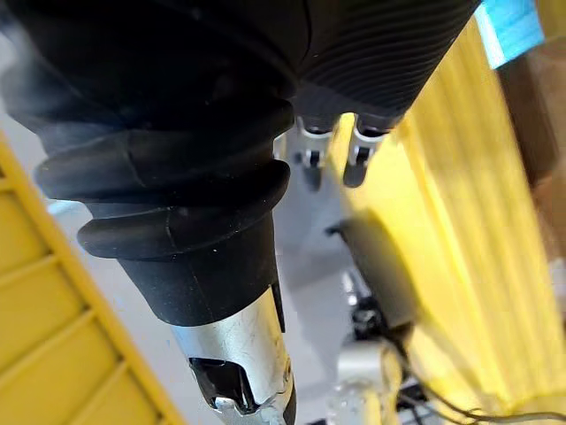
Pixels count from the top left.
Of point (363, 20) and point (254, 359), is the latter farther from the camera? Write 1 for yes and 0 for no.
1
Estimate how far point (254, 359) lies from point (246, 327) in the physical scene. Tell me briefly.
That's roughly 16 millimetres.
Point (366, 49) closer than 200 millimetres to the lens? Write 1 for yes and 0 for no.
1
